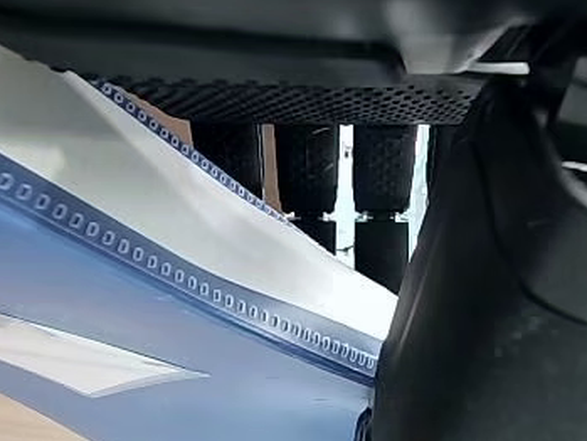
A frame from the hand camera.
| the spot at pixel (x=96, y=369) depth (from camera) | 12.2 cm |
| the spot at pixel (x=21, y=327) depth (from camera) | 11.2 cm |
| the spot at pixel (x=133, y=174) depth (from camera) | 9.6 cm |
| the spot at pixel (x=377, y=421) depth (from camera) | 8.5 cm |
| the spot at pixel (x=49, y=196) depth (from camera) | 8.7 cm |
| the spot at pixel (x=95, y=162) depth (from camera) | 9.1 cm |
